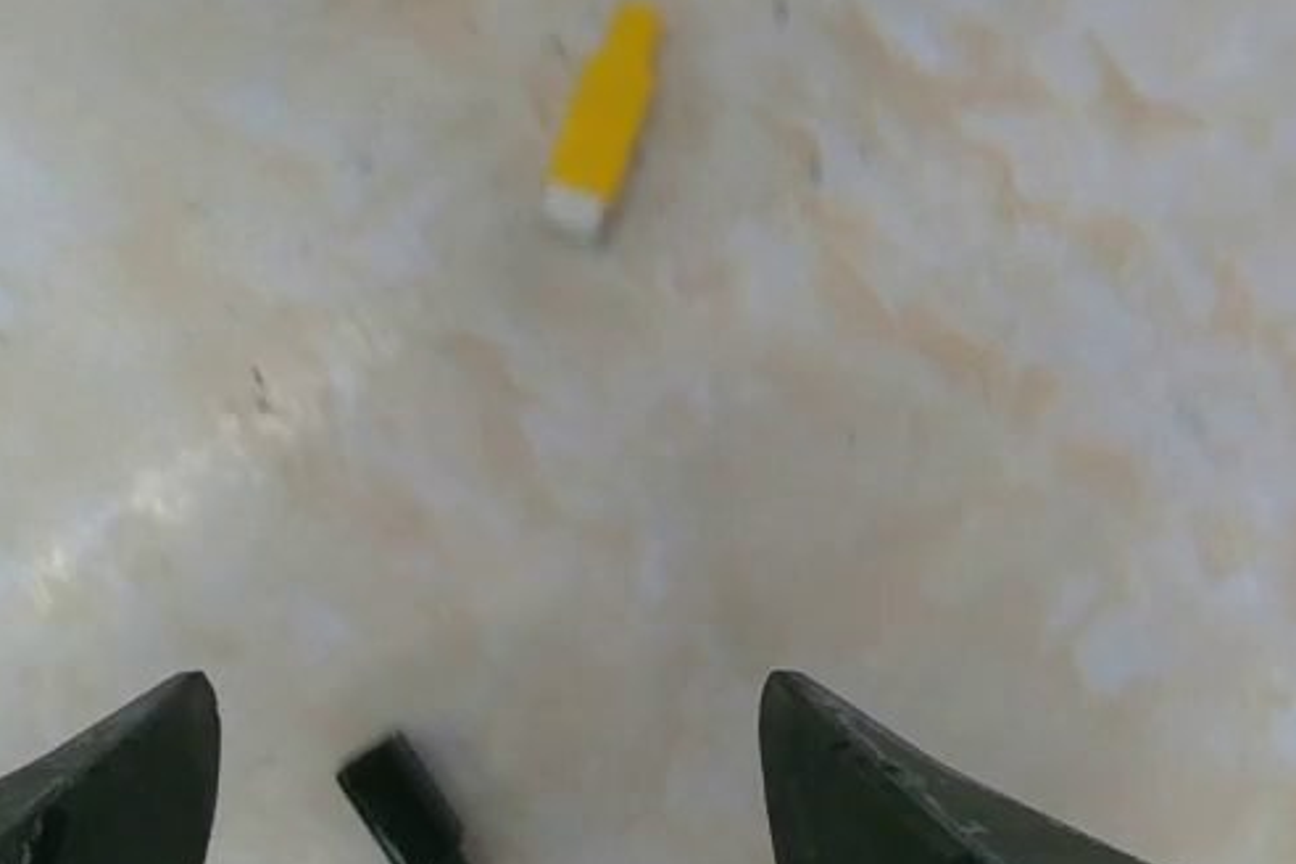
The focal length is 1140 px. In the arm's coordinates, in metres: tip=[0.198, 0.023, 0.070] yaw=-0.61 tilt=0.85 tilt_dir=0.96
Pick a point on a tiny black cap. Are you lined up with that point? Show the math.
Tiny black cap: at (412, 820)
Where the gripper would land if lowered vertically: (492, 652)
Gap right in the image: about -0.014 m
Gap up in the image: about -0.029 m
Image right, in the arm's axes = (cos(yaw), sin(yaw)) = (cos(-0.61), sin(-0.61)) = (0.820, -0.573)
Image up, in the arm's axes = (-sin(yaw), cos(yaw)) = (0.573, 0.820)
Move = gap right * image right + gap up * image up = -0.014 * (0.820, -0.573) + (-0.029) * (0.573, 0.820) = (-0.028, -0.016) m
Target = tip + move = (0.198, 0.023) + (-0.028, -0.016) = (0.170, 0.007) m
Distance to move = sqrt((-0.028)^2 + (-0.016)^2) = 0.032 m
Lined up (within 0.02 m)? 0.032 >= 0.02, so no
